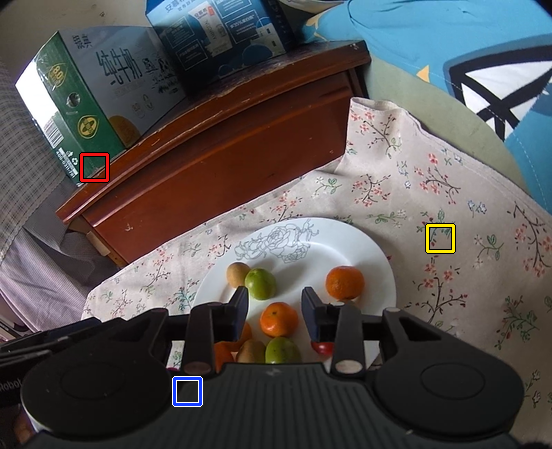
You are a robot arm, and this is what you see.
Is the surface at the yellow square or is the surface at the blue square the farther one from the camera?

The surface at the yellow square

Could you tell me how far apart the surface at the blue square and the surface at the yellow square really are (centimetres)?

24.8cm

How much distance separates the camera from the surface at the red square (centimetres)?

27.2cm

